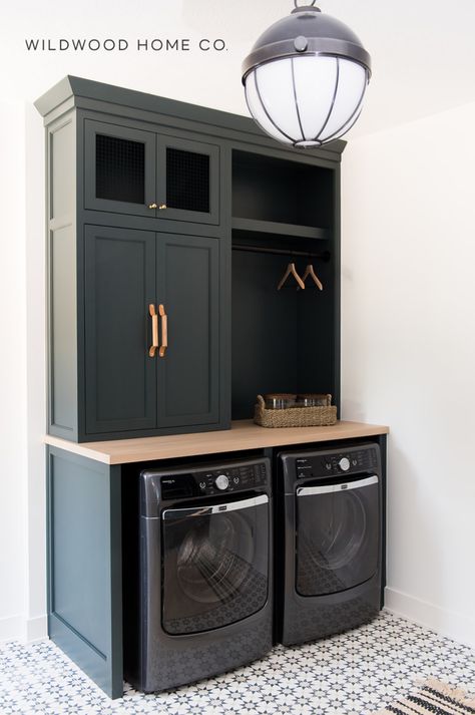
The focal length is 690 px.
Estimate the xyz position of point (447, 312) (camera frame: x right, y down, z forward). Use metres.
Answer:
(1.01, -0.22, 3.31)

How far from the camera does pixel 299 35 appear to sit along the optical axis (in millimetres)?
1577

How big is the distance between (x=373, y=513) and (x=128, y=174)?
199 centimetres

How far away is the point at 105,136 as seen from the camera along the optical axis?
305 centimetres

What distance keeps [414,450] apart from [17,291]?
6.85 ft

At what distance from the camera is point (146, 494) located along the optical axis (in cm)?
267

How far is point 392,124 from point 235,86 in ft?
3.10

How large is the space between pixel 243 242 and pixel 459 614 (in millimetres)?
2222

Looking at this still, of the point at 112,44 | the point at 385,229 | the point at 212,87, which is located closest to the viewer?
the point at 112,44

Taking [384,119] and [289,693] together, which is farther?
[384,119]

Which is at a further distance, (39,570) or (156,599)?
(39,570)

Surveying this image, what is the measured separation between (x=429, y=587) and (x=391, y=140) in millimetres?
2267

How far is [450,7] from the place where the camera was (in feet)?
7.45

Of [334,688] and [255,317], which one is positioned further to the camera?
[255,317]

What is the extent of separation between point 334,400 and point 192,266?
116cm

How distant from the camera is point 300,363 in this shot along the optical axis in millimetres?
4117

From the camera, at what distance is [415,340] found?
3.47 meters

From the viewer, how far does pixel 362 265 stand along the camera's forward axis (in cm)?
376

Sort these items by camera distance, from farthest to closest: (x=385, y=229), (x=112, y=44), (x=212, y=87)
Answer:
(x=385, y=229) > (x=212, y=87) > (x=112, y=44)

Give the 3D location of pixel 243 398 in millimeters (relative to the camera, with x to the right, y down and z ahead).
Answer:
(31, 234, 3928)

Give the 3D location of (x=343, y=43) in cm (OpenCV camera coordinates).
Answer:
(24, -71, 156)

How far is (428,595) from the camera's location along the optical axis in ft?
11.2

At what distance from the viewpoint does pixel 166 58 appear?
2688 mm
